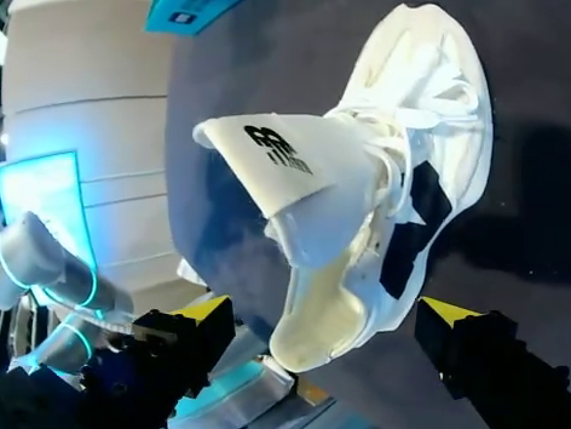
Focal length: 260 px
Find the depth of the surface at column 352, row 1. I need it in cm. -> ~19.2 cm
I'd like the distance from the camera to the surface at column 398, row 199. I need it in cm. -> ~11.7 cm
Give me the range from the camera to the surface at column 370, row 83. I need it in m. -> ~0.133 m
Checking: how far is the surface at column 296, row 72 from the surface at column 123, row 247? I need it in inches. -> ~82.5 in
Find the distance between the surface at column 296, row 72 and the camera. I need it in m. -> ~0.271 m
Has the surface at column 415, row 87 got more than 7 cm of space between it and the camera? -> Yes
